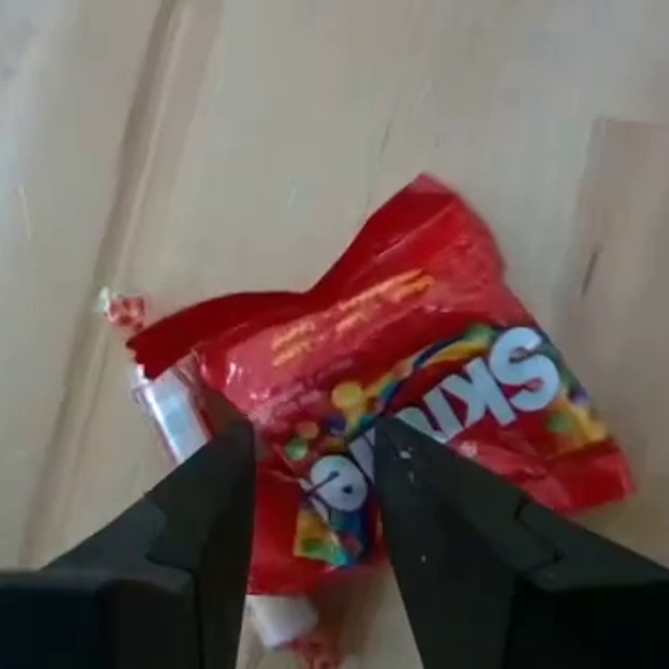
<question>Which sits closer to the frame's right border: the thin pinkish stick at pixel (173,409) or the red candy packet at pixel (443,419)?</question>
<answer>the red candy packet</answer>
<question>Relative to the thin pinkish stick at pixel (173,409), is the camera's pointing error a leftward one?</question>
<answer>no</answer>
